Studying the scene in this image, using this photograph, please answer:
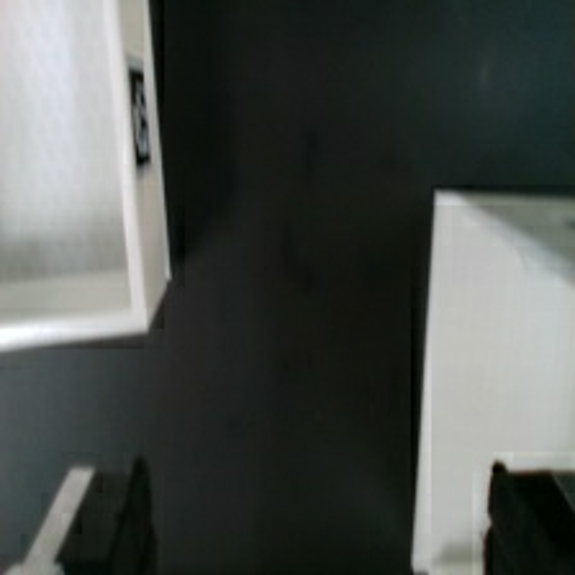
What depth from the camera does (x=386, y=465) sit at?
0.220m

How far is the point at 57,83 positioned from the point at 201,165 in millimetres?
65

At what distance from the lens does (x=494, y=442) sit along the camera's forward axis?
0.734 feet

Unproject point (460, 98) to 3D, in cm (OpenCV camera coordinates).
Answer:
(8.2, -5.0, 19.7)

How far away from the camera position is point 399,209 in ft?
0.660

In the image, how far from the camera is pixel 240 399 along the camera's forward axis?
0.207 m

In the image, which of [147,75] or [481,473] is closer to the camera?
[147,75]

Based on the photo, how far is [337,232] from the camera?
200mm

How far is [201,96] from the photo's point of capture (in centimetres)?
18.6

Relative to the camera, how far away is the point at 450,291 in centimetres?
20.9

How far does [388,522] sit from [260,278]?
0.347 feet

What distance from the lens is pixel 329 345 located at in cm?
20.8

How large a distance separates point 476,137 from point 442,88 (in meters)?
0.022

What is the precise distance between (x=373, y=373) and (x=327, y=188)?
6.0cm

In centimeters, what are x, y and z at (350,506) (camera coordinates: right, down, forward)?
(3.2, 6.9, 22.2)

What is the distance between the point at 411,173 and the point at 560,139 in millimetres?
76

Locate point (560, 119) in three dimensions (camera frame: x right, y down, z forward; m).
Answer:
(0.134, -0.046, 0.202)

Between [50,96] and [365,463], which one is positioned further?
[365,463]

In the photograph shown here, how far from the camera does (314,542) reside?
0.223m

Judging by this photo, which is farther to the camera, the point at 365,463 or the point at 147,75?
the point at 365,463

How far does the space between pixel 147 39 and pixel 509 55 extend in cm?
16.9
